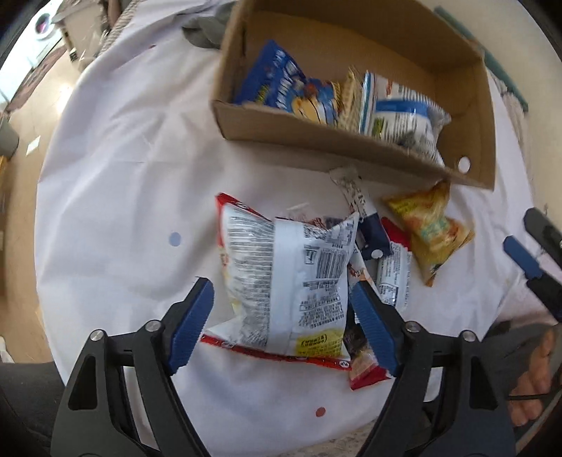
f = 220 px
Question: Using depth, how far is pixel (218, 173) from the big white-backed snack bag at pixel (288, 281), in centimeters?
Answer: 10.7

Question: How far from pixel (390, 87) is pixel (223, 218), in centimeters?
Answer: 21.4

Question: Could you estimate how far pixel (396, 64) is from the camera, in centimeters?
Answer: 19.7

